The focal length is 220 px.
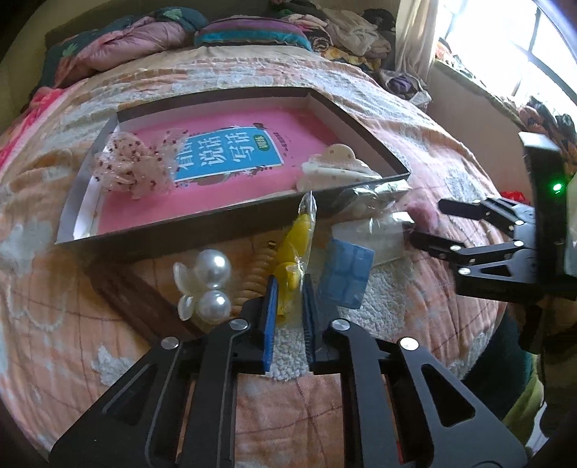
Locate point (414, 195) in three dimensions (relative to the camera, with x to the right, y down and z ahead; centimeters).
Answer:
(14.7, -3.9, 22.5)

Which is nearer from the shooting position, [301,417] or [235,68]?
[301,417]

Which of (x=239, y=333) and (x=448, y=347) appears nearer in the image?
(x=239, y=333)

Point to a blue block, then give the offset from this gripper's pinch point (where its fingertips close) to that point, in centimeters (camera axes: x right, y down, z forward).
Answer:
(346, 273), offset (3.7, -0.7, 0.3)

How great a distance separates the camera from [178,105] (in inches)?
9.58

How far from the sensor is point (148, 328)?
0.109m

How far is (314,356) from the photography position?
0.065 m

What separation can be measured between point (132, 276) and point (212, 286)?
6.3cm

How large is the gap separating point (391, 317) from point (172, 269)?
0.165 metres

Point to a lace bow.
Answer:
[137,169]

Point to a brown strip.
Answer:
(137, 298)

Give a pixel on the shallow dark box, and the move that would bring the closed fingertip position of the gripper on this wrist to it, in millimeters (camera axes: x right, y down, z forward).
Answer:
(216, 223), offset (-45, -38, 4)

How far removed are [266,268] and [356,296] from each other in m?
0.061

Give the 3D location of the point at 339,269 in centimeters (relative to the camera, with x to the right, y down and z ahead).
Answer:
(3.2, 2.5, 13.3)

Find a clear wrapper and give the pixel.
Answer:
[297,234]

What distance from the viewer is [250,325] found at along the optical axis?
76mm

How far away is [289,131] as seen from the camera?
0.259 metres

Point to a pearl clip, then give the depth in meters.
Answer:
(207, 284), 0.115 meters

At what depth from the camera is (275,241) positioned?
165 mm

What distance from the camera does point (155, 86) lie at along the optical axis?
0.345 m

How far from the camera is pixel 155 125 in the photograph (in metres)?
0.241

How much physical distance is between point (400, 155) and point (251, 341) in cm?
29.6

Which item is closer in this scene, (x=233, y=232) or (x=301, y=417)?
(x=301, y=417)
